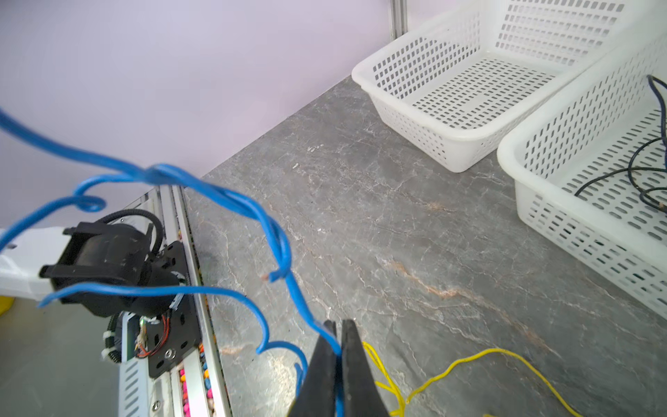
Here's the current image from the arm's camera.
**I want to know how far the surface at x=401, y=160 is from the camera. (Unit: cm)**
About 40.0 cm.

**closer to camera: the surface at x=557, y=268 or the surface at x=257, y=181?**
The surface at x=557, y=268.

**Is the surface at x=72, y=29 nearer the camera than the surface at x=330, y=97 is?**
Yes.

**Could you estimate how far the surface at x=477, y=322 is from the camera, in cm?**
About 24.5 cm.

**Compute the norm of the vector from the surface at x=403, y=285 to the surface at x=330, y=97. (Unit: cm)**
About 46.0 cm.

